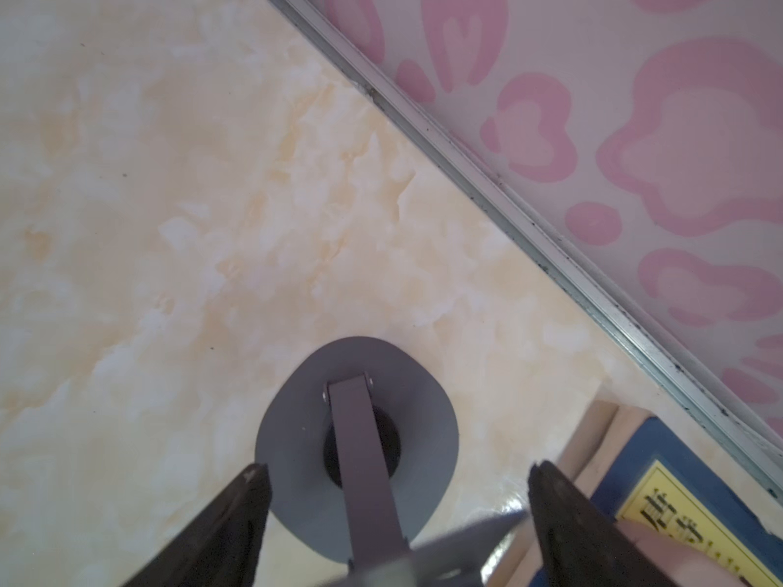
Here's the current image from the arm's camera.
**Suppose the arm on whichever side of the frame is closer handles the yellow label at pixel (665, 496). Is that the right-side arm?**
yes

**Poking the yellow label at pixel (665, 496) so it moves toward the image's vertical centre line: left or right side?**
right

